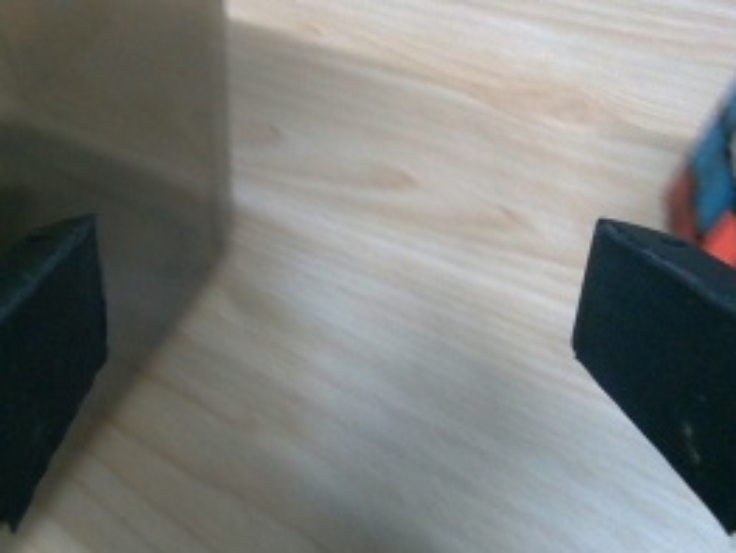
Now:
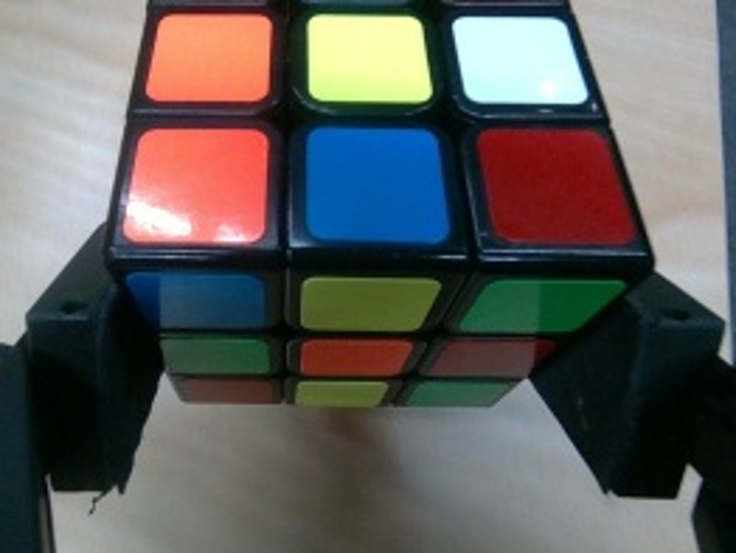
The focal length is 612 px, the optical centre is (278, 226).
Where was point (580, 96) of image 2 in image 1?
out of view
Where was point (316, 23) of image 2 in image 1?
moved
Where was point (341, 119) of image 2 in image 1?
moved
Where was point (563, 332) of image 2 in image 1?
on the gripper
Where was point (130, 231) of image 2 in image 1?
moved
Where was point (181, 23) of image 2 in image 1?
moved
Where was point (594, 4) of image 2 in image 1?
out of view
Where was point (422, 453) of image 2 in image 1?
out of view
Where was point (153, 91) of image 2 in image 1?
moved
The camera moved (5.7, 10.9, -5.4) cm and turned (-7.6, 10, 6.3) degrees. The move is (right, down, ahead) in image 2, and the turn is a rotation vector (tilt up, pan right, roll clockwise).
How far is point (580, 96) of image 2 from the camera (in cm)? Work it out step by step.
In image 1: out of view, so can't triangulate
Depth ≈ 6.5 cm
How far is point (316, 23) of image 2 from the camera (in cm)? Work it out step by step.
In image 1: it moved, so can't triangulate
Depth ≈ 7.1 cm
